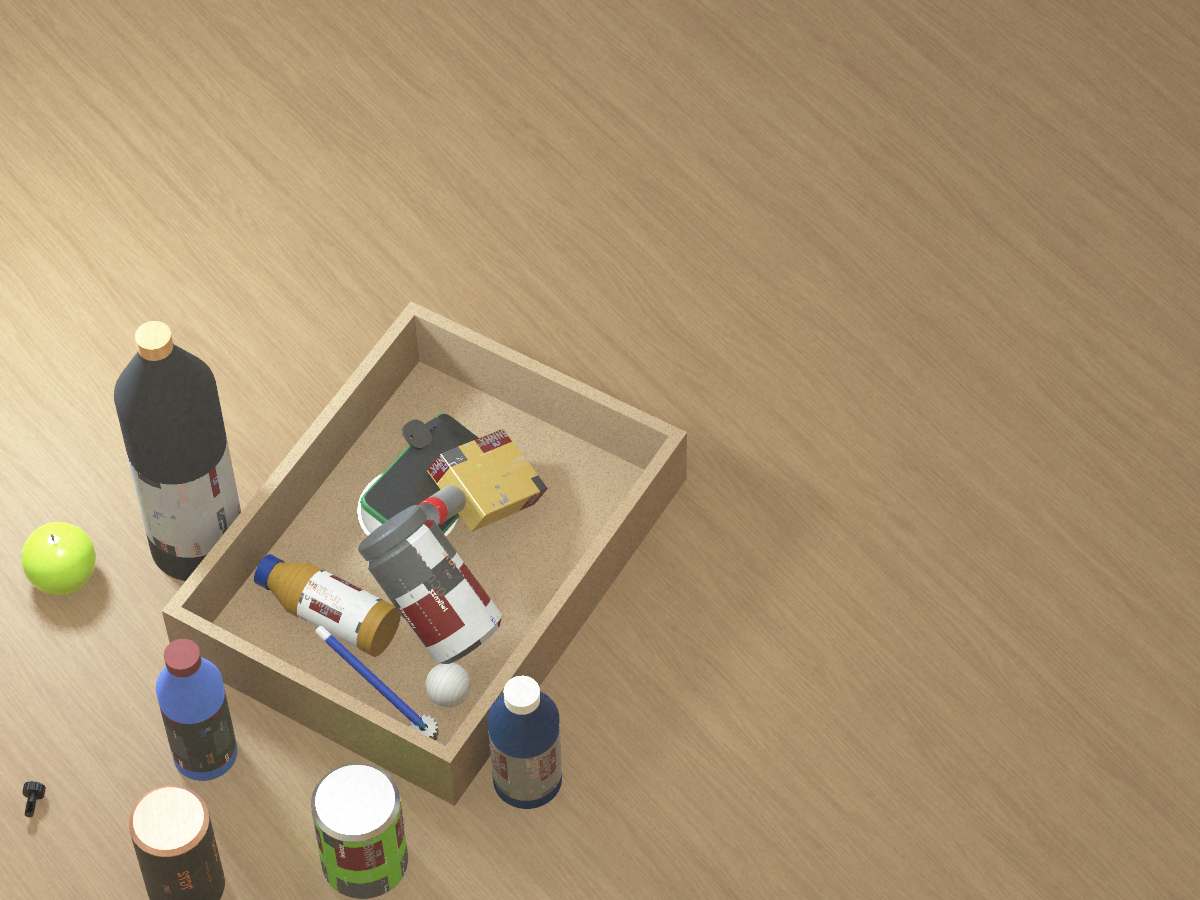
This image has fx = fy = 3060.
(1) the depth at the can at pixel (176, 845)? Round it. Don't use digits.
Solution: two hundred fifty centimetres
(2) Please report the distance between the lens and the bolt at pixel (32, 795). Round it. Don't use digits.
Solution: two hundred sixty-five centimetres
(3) The battery at pixel (444, 504) is how far from the camera? Round it. Don't use digits.
Solution: two hundred seventy-three centimetres
(4) how far between the box at pixel (489, 478) and the battery at pixel (444, 504)
Round it. Don't use digits.
Solution: seven centimetres
(5) depth from camera for the box at pixel (489, 478)
Round it. Don't use digits.
Solution: two hundred seventy-eight centimetres
(6) Length of the straight line joining the bolt at pixel (32, 795) and the can at pixel (176, 845)? Round it. Don't use digits.
Solution: twenty-one centimetres
(7) which one closer to camera, point (208, 115) or point (81, 821)?
Solution: point (81, 821)
